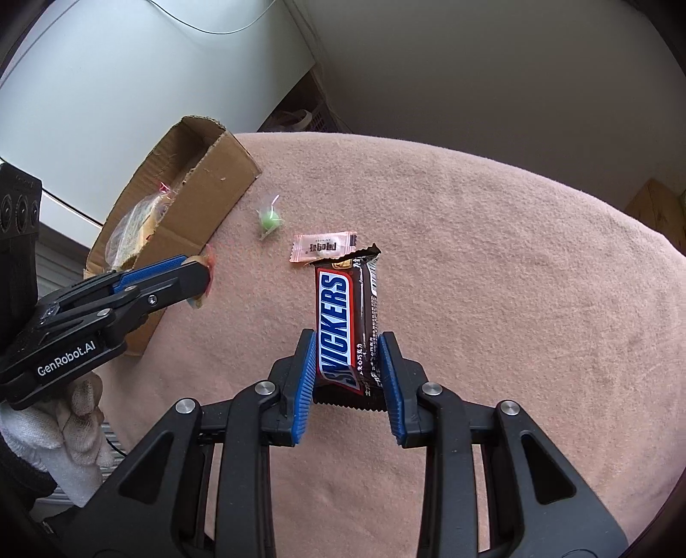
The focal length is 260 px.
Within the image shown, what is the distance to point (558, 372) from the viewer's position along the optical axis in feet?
0.361

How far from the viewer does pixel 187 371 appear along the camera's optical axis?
196 millimetres

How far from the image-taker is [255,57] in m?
0.395

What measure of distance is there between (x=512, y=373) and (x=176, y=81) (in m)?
0.572

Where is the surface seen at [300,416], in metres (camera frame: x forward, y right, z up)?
(0.072, -0.014, -0.044)

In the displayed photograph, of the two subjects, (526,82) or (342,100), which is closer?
(526,82)

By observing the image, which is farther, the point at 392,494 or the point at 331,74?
the point at 331,74

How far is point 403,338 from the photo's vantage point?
155 mm

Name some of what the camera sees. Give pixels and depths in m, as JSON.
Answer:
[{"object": "pink cloth", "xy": [514, 300], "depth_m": 0.138}]

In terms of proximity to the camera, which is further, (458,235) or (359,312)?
(458,235)

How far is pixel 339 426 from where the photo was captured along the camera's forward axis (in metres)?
0.148

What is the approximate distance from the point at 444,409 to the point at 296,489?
5.70 inches

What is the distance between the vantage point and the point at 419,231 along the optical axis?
0.173m

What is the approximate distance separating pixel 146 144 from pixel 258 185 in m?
0.278

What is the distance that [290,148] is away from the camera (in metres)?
0.242

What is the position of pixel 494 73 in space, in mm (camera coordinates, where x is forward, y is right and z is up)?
(351, 301, 401)

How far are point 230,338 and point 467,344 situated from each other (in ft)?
0.570

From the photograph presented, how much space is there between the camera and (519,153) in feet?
1.657
